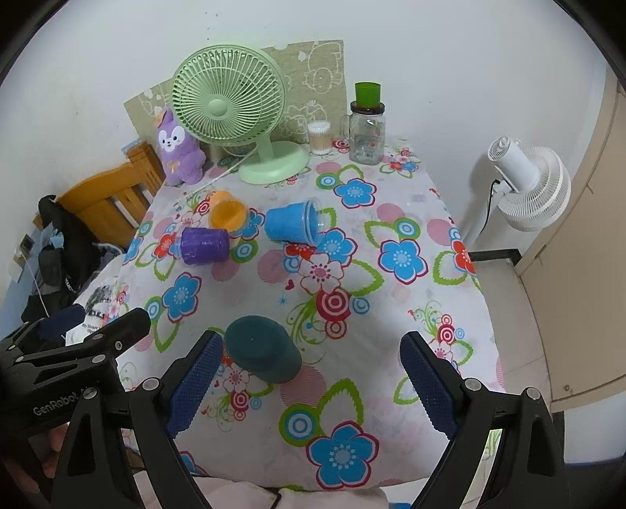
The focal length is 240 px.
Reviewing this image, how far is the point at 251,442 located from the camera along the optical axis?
24.6 centimetres

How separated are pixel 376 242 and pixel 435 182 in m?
0.52

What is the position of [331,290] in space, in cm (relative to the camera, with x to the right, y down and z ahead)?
(3.1, 3.3, 35.6)

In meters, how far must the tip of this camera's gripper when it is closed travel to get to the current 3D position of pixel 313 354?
0.19

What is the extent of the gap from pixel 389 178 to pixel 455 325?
338 millimetres

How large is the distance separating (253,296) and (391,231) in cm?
25.7

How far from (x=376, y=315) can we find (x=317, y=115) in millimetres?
521

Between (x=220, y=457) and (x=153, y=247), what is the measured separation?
44.7 cm

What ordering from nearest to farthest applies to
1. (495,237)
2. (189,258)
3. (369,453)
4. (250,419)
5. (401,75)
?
(369,453) < (250,419) < (189,258) < (401,75) < (495,237)

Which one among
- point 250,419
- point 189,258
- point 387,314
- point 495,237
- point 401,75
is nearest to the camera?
point 250,419

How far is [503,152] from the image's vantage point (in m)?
0.43

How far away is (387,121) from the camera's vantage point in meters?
0.55

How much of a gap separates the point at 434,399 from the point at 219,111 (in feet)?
1.48

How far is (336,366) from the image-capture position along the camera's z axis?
0.963ft

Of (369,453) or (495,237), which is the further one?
(495,237)

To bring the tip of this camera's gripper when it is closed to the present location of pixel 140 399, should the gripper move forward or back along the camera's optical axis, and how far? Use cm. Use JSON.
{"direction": "back", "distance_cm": 7.0}

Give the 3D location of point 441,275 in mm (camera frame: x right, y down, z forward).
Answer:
(207, 12, 344)

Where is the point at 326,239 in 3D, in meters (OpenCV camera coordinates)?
(0.027, -0.048, 0.408)

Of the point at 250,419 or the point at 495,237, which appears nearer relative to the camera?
the point at 250,419

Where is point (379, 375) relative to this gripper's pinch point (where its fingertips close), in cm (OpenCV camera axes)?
(8.7, 10.1, 15.1)

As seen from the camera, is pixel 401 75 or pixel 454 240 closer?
pixel 454 240

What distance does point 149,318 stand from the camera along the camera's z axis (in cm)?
13.2

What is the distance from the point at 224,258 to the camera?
0.40m

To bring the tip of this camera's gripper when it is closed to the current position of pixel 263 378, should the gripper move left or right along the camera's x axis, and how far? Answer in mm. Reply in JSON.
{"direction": "left", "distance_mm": 55}

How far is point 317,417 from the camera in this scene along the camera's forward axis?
0.850ft

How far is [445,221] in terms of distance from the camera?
15.85 inches

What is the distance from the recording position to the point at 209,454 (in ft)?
0.77
